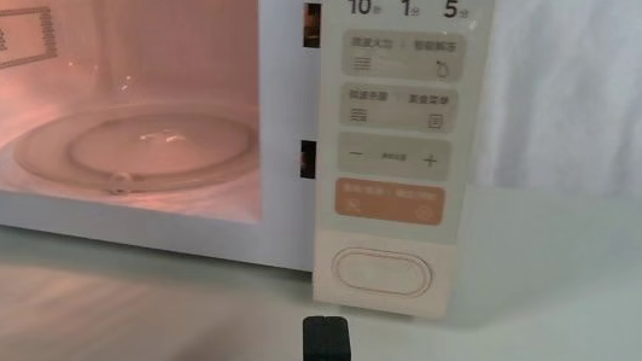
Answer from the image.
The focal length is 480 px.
The depth of the button seen at 365,269 is 280 millimeters.
The real-world length of the button seen at 365,269 comes to approximately 58 millimeters.
